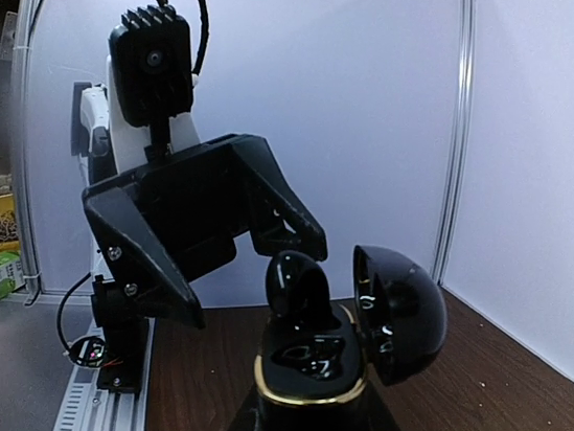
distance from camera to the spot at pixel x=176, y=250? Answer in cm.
about 19.1 cm
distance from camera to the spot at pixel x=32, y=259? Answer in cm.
about 63.5 cm
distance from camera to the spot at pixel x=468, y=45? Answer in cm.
about 75.4 cm
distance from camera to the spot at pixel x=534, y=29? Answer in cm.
about 55.5 cm
